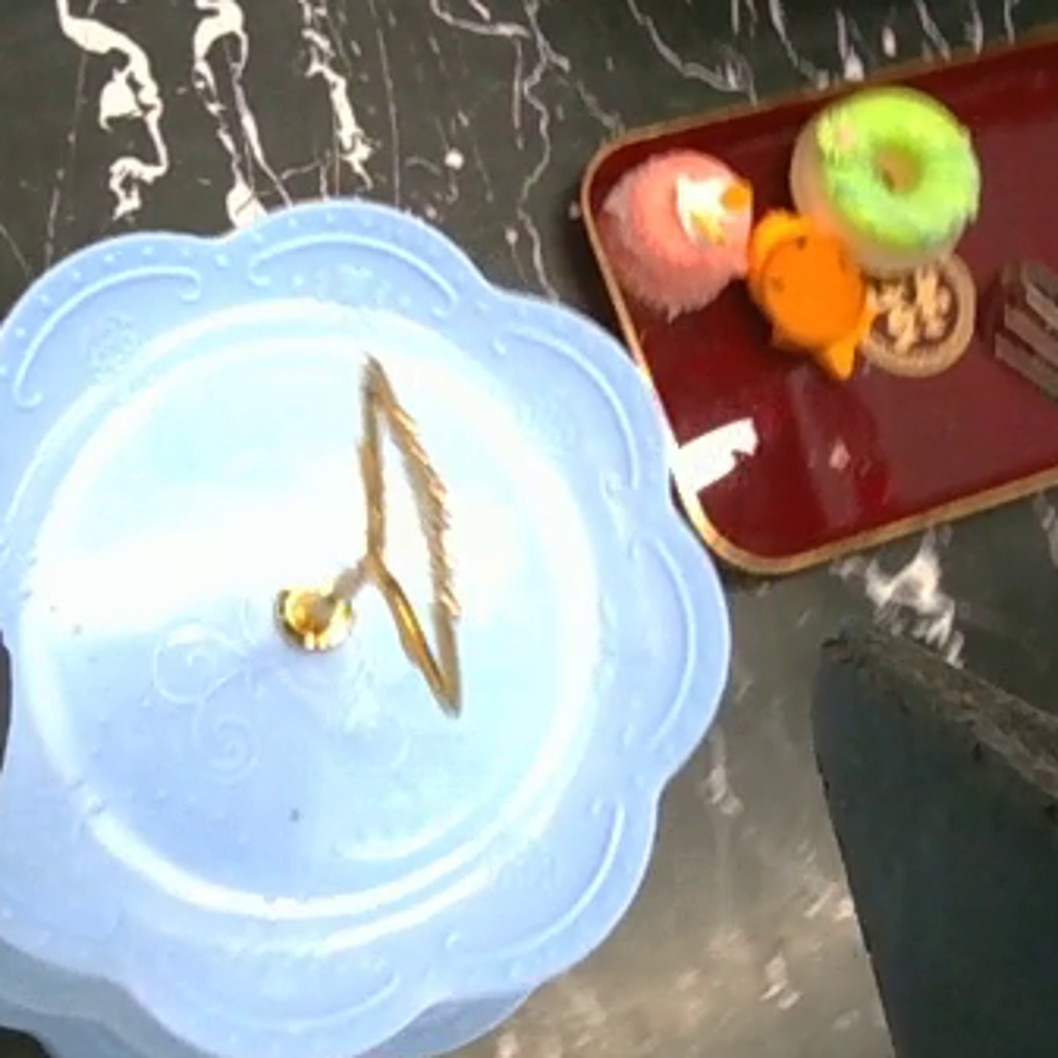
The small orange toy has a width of 5.1 centimeters.
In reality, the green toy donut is 6.7 centimeters wide.
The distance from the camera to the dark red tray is 50.3 centimeters.
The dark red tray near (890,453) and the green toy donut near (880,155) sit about 11.1 centimeters from each other.
